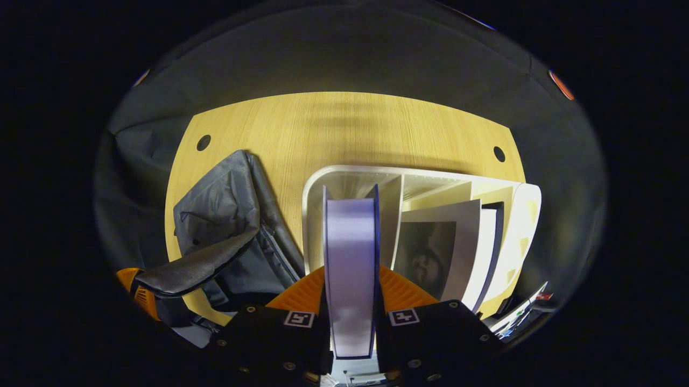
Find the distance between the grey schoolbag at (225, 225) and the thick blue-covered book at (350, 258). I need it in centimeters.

33.1

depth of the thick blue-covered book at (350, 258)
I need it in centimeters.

11.0

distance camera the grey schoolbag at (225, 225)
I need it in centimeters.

30.7

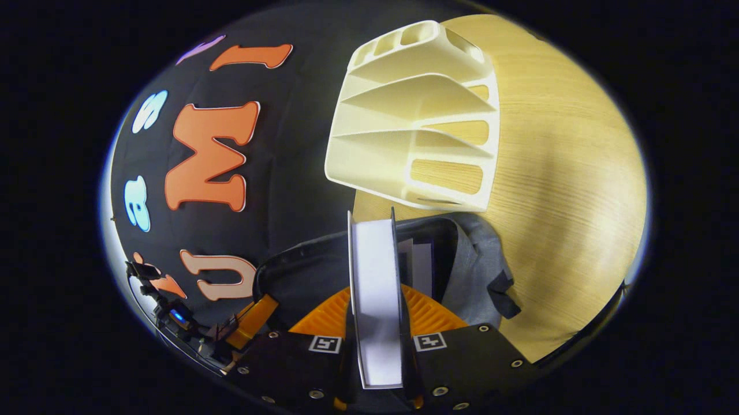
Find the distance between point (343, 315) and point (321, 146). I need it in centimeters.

58.4

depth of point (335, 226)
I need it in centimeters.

68.6

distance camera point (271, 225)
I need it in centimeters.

54.8

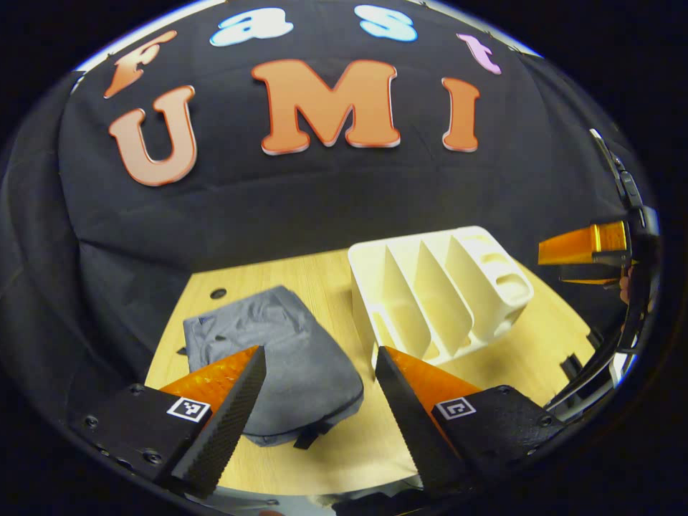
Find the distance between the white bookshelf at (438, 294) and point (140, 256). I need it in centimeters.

94.8

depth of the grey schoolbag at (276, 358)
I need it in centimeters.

40.0

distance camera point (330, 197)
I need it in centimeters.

64.7

